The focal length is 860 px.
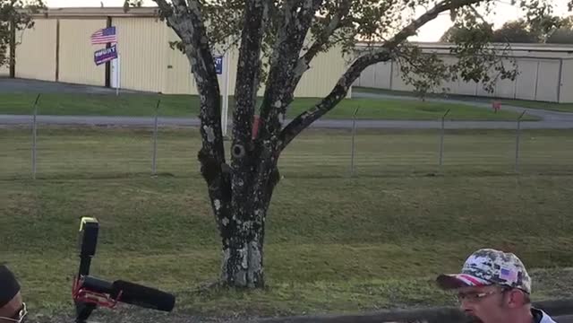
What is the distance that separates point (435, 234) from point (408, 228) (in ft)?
1.69

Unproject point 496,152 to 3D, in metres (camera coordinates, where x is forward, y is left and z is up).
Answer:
(26.70, -6.48, 0.29)

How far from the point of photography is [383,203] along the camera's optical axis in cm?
1738

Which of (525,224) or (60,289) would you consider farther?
(525,224)

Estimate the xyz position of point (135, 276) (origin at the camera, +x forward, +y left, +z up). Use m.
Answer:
(12.27, 2.14, -1.63)

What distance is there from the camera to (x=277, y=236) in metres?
15.0

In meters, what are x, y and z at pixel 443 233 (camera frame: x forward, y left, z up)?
(16.41, -2.98, -1.37)

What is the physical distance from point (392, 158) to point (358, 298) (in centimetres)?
1439

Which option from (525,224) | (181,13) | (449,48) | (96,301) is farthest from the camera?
(525,224)

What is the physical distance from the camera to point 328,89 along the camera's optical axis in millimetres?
51469

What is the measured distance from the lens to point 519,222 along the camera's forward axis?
17438 millimetres

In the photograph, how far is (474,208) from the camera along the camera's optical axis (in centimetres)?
1794

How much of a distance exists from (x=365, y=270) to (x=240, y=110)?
5063 mm

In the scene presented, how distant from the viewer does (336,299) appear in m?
9.29

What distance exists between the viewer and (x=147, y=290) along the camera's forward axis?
243 cm

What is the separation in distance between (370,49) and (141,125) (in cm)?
1880

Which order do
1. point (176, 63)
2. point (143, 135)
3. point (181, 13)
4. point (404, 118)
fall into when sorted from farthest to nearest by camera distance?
point (176, 63) → point (404, 118) → point (143, 135) → point (181, 13)

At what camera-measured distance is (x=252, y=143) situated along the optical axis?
32.3 ft

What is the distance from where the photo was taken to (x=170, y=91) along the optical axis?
46000mm

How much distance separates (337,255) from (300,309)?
5.77 m

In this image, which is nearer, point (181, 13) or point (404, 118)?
point (181, 13)

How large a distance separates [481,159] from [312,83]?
26.8 meters

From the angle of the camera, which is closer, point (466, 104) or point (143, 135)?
point (143, 135)
